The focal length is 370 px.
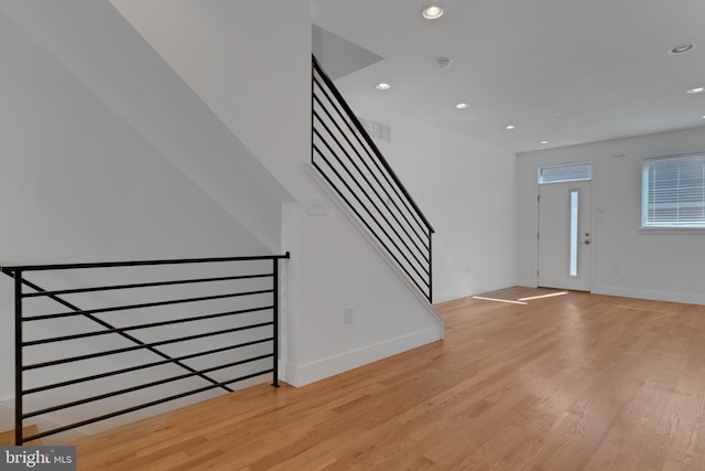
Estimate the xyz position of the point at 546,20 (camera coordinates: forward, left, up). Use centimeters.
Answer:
(287, -152, 168)

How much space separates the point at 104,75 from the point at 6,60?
608 mm

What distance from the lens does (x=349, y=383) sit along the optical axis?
277 cm

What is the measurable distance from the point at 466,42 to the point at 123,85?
8.80ft

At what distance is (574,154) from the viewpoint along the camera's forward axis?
6.94 m

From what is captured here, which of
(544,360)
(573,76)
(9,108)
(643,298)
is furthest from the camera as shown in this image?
(643,298)

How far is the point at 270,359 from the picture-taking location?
3.85 m

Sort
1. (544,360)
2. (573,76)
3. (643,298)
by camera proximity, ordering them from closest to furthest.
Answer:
(544,360) → (573,76) → (643,298)

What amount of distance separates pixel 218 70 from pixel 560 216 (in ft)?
22.6

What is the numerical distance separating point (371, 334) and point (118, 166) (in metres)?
2.48

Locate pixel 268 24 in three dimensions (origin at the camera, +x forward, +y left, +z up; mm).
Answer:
(2441, 560, 1399)

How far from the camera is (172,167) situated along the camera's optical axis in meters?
3.13

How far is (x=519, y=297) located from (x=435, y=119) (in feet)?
11.0

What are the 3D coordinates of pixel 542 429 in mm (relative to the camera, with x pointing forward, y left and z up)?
(2139, -1107, -1129)

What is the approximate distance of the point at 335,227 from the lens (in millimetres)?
2936

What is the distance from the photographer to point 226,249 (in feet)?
11.6

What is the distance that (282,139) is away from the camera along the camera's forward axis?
256 cm

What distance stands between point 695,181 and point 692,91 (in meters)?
2.28

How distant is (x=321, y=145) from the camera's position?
417cm

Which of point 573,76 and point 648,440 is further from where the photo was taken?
point 573,76

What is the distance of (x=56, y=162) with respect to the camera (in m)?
2.60

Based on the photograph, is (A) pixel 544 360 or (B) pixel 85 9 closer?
(B) pixel 85 9

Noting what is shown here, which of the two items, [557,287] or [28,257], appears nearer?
[28,257]
